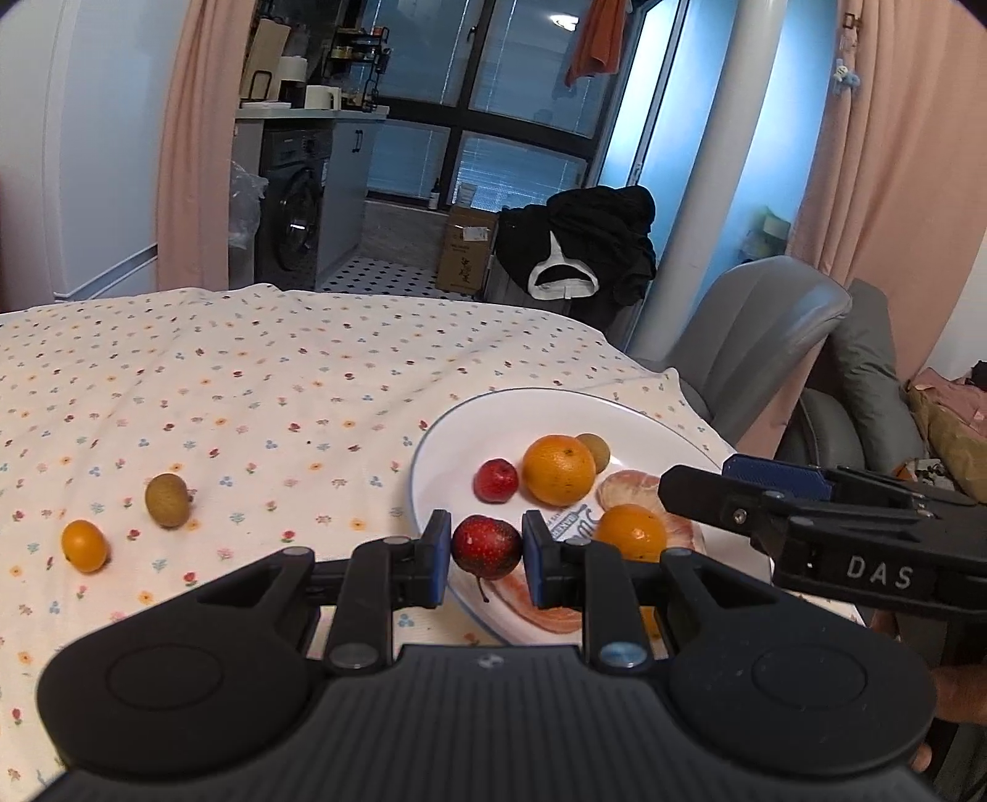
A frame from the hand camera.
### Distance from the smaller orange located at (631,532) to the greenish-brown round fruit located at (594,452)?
~0.072 m

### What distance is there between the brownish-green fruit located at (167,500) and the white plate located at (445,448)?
~0.152 m

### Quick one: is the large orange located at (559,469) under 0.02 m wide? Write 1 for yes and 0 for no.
0

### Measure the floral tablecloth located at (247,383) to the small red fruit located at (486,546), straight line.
~0.249 m

